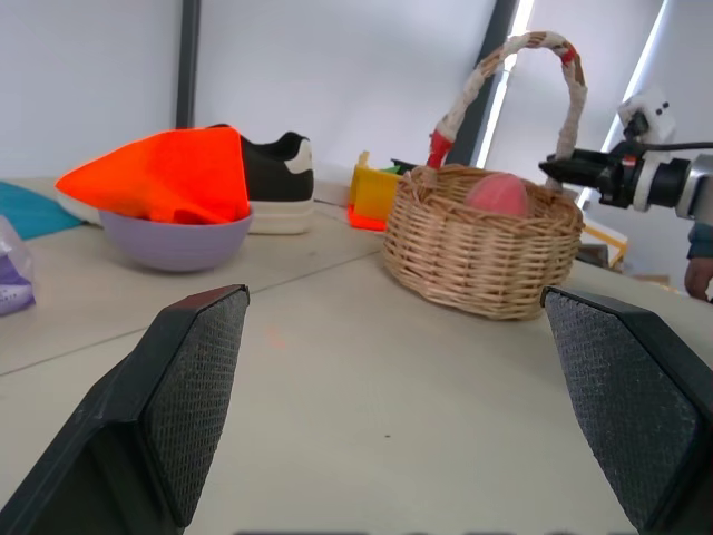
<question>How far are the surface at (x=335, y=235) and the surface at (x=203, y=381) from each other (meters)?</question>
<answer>0.496 m</answer>
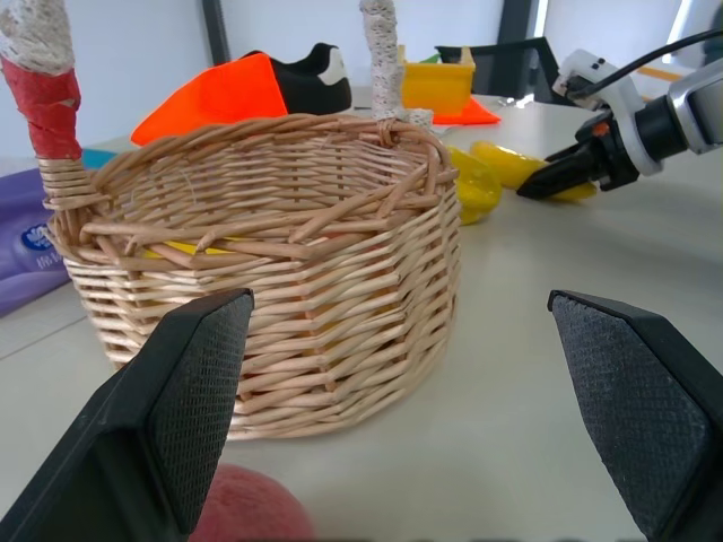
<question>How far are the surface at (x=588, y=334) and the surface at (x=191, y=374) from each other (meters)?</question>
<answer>0.072 m</answer>
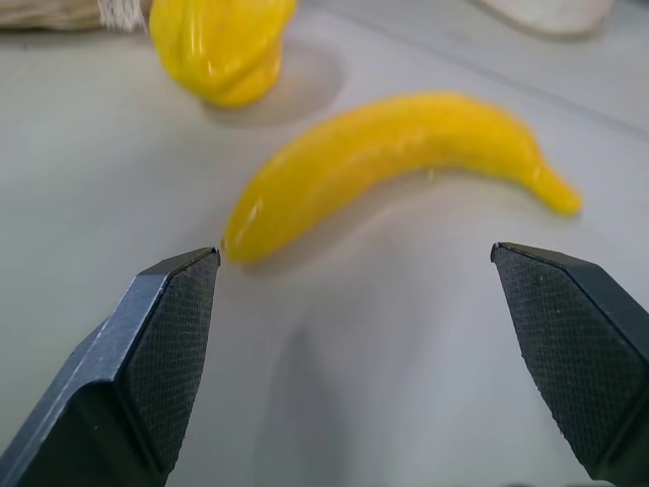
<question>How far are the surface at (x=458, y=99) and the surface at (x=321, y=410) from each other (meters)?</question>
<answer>0.142 m</answer>
